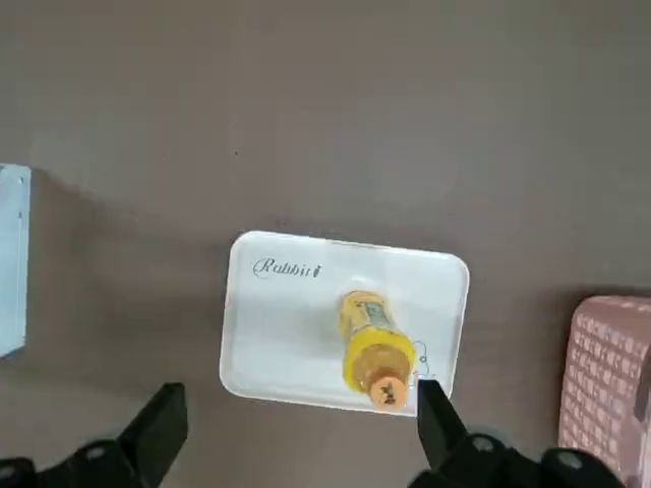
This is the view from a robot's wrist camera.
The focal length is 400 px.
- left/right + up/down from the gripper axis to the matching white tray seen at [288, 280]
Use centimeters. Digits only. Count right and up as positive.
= (-4.3, -3.1)
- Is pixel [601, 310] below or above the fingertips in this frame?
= above
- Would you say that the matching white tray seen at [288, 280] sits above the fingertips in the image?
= yep
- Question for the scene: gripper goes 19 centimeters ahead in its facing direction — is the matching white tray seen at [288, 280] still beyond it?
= yep
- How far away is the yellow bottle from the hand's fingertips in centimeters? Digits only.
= 18.3
